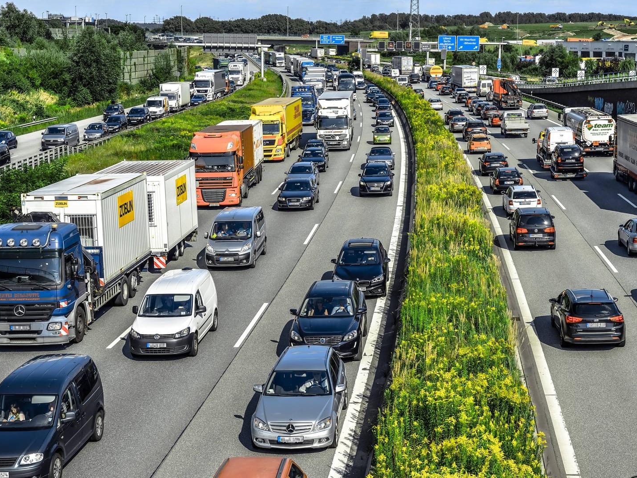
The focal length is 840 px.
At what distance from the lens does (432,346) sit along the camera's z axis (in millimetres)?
17737

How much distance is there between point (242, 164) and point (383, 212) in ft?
25.7

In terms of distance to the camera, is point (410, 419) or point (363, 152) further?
point (363, 152)

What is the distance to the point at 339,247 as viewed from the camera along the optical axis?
3318 centimetres

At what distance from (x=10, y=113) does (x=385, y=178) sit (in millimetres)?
50078

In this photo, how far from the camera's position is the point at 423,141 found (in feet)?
176

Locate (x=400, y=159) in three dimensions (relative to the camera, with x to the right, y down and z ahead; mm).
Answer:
(5474, -5325, 56027)

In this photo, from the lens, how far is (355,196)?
44275 mm

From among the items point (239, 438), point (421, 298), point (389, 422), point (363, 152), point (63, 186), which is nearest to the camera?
point (389, 422)

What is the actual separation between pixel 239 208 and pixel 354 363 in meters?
13.1

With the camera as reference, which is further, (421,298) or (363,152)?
(363,152)

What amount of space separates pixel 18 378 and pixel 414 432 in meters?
7.39

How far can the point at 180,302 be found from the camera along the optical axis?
22.0 meters

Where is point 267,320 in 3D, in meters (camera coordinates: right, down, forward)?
(-1.49, 2.37, 24.55)

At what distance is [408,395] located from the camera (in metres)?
15.1

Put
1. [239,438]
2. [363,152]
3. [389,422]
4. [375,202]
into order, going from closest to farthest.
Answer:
[389,422]
[239,438]
[375,202]
[363,152]

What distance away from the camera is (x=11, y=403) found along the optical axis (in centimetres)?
1520

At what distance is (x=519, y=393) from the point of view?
15039 millimetres

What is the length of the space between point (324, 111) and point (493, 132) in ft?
62.3

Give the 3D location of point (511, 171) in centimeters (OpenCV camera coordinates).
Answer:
(1022, -355, 4408)

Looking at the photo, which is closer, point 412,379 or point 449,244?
point 412,379

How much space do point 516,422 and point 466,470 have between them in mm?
2359

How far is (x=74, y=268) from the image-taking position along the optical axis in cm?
2189
